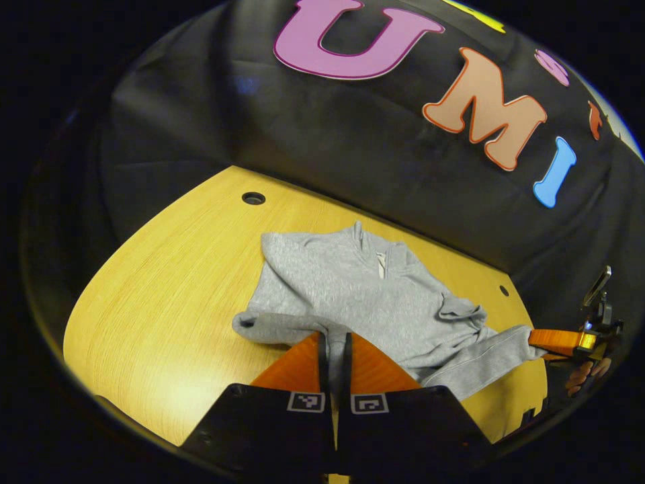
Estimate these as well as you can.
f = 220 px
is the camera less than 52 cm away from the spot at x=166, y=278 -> yes
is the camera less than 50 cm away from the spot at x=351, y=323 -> yes
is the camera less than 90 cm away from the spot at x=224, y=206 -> yes
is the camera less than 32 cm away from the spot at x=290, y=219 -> no
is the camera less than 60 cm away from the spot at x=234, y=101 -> yes
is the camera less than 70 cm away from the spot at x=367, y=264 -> yes
